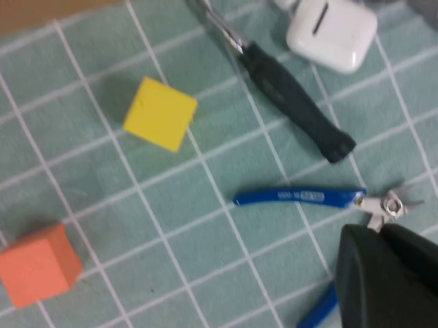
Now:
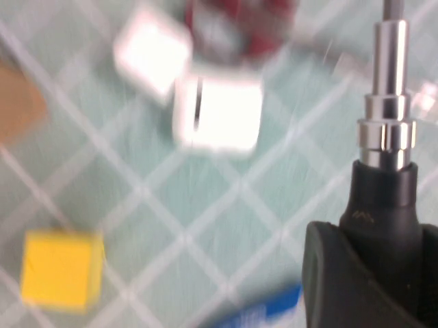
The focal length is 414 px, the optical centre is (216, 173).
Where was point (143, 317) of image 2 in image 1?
[207, 183]
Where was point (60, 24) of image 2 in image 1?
out of view
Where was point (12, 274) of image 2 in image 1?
[103, 109]
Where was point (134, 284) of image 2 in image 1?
[208, 152]
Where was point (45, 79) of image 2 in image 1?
out of view
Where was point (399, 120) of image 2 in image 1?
out of view
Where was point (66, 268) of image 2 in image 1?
[171, 114]
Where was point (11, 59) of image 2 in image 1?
out of view
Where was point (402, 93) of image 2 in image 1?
out of view
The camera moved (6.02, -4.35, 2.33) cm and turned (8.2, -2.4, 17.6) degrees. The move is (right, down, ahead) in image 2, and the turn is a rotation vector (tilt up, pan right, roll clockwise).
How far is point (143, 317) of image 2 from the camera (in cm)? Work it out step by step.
Match in image 1: (207, 183)
Lens distortion: small
With the camera's turn undone = (207, 183) rotated by (-8.2, 2.4, -17.6) degrees = (237, 242)
Shift in x = 237 - 143 = 94 px
Pixels from centre = 237 - 216 = 21 px
Depth = (focal length * move right - pixels from centre * move ahead) / shift = (414 * 6.02 - 21 * 2.33) / 94 = (2492.28 - 48.93) / 94 = 2443.35 / 94 = 26.0 cm
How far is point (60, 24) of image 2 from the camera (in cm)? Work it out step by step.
Match in image 1: out of view, so can't triangulate
Depth ≈ 26.4 cm
